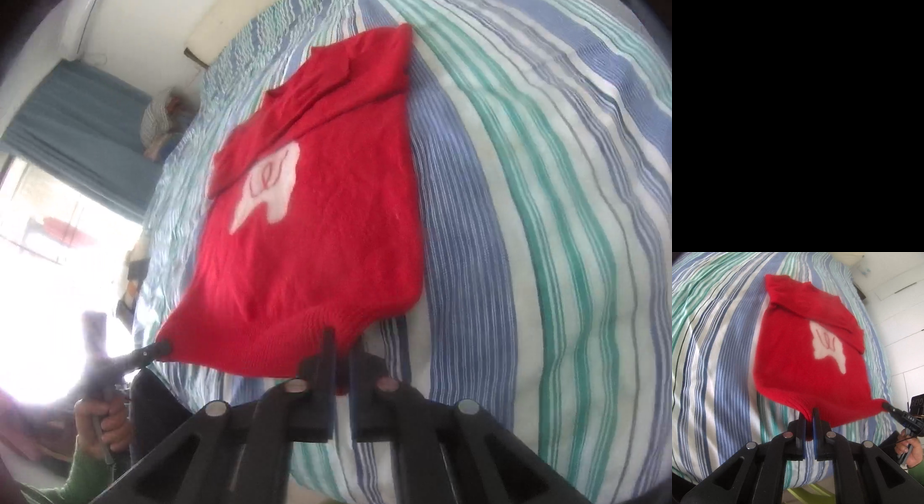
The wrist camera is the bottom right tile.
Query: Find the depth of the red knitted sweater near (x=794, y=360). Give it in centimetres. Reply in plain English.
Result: The estimated depth of the red knitted sweater near (x=794, y=360) from the camera is 22.0 centimetres.
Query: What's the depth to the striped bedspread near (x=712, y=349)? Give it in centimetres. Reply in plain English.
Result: In this image, the depth of the striped bedspread near (x=712, y=349) is roughly 14.6 centimetres.
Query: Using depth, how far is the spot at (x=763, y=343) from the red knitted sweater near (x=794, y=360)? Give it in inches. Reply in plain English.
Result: The actual distance between the spot at (x=763, y=343) and the red knitted sweater near (x=794, y=360) is close to 2.5 inches.
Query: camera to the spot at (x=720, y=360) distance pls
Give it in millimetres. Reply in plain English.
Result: The depth of the spot at (x=720, y=360) is 151 millimetres.
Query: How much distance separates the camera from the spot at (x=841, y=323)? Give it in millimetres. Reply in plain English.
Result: From the lens, the spot at (x=841, y=323) is about 352 millimetres away.
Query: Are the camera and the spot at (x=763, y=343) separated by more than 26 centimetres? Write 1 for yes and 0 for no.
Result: 0
